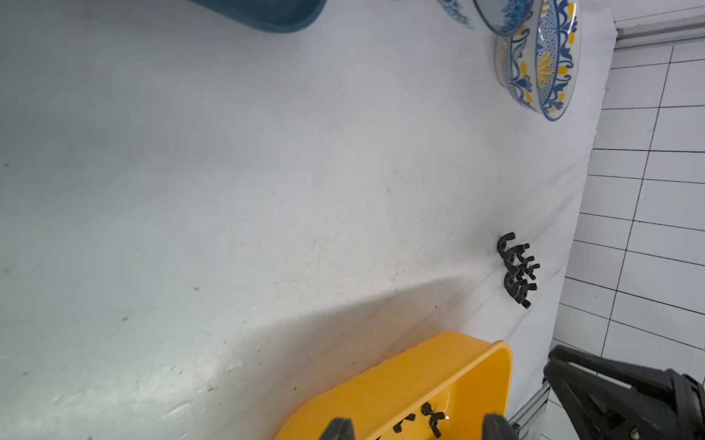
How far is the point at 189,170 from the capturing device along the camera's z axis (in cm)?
16.3

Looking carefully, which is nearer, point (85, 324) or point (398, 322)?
point (85, 324)

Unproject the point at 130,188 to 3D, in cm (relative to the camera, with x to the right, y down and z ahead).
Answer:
(-8.8, -1.1, 15.0)

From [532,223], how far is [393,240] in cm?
32.7

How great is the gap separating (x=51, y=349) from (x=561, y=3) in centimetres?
41.9

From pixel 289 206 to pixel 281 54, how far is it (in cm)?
7.4

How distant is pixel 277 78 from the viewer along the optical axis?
18.2 cm

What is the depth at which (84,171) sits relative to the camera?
141mm

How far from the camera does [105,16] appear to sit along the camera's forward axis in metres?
0.138

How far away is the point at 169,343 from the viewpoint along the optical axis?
169 mm

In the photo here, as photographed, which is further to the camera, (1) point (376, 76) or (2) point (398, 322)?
(2) point (398, 322)

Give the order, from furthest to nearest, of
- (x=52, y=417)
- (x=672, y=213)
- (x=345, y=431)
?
(x=672, y=213) → (x=52, y=417) → (x=345, y=431)

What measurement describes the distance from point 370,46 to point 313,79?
1.96 inches

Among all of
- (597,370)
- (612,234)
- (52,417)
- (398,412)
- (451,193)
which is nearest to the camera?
(52,417)

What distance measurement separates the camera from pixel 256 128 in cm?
17.9

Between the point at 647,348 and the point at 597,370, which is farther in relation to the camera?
the point at 647,348

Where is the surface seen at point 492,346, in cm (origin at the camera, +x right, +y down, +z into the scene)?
(12.5, 10.6, 26.9)

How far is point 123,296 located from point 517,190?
409 millimetres

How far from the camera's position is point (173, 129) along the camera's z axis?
0.513ft

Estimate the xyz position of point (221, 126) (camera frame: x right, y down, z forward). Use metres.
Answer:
(-0.059, -0.040, 0.168)

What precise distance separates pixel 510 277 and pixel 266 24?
1.286 feet

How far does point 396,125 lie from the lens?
0.801 feet

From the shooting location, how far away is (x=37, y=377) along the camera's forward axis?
5.56 inches
